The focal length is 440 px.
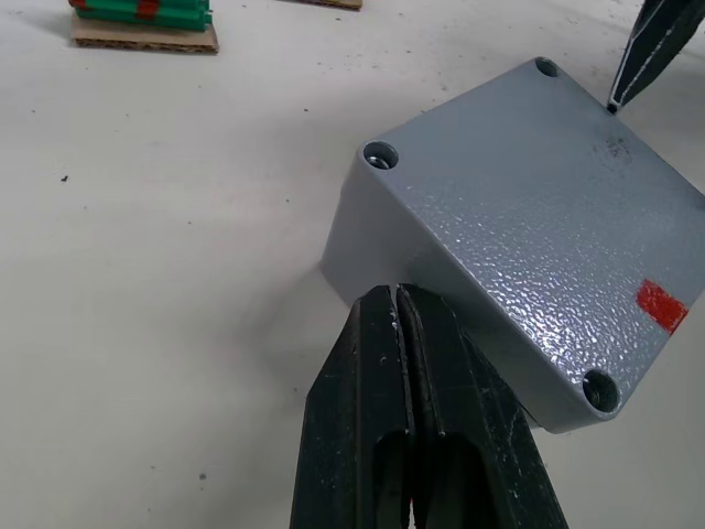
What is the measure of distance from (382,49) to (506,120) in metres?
0.110

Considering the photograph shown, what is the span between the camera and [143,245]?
12.5 centimetres

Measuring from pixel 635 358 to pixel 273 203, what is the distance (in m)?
0.106

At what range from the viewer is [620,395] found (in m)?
0.079

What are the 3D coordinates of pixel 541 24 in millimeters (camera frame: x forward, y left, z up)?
(235, -103, 130)

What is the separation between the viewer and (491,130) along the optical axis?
10.1 cm

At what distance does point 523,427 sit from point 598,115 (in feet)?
0.295

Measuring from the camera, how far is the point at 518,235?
0.090 m

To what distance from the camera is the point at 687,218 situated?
0.104 metres

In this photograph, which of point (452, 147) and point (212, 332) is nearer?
point (452, 147)

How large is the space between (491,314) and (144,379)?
0.085 metres

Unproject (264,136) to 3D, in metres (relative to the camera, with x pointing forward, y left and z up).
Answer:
(0.154, 0.031, 0.045)

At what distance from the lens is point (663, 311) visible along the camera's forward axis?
90 mm

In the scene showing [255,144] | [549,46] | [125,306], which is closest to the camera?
[125,306]

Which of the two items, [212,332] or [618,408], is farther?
[212,332]

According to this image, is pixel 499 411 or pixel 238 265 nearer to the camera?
pixel 499 411

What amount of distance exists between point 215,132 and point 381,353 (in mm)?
110

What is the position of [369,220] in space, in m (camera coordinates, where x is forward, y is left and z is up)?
(0.097, -0.004, 0.009)

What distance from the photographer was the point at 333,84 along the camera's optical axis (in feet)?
0.572

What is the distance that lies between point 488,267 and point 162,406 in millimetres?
84

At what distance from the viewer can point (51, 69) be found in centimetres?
14.7

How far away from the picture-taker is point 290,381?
0.116 m

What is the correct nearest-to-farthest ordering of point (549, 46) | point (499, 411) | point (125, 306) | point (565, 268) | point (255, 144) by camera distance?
point (499, 411) → point (565, 268) → point (125, 306) → point (255, 144) → point (549, 46)
